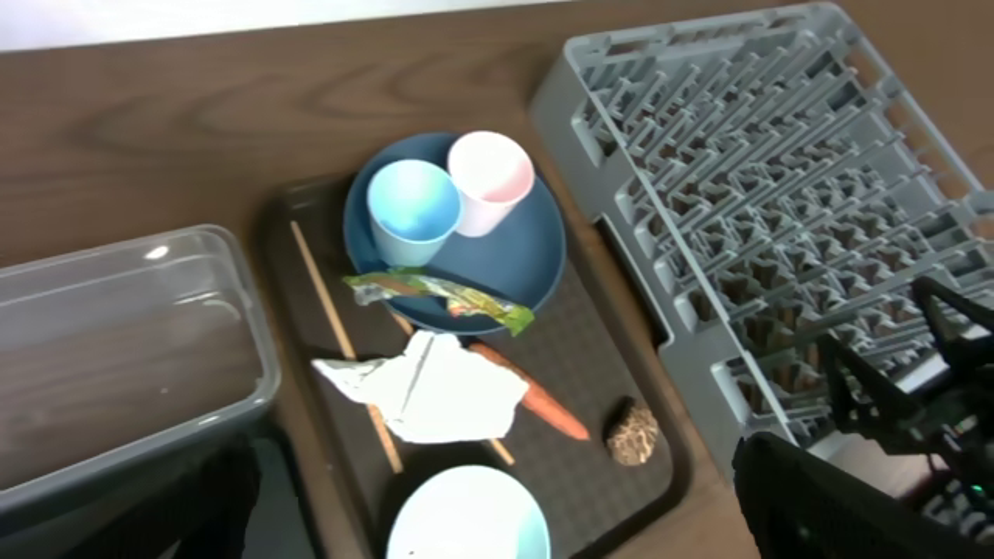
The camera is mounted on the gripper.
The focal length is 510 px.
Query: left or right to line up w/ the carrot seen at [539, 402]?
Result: right
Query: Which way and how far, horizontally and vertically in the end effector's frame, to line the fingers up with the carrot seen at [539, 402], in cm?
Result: right by 3.4cm / down by 22.1cm
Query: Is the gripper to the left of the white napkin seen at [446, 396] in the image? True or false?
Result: false
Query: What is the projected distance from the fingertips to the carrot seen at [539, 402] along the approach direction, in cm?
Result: 28.2cm
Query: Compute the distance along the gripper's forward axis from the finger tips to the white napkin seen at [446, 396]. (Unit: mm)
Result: 268mm
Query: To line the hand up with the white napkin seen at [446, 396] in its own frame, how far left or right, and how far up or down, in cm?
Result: left by 4.6cm / down by 20.2cm
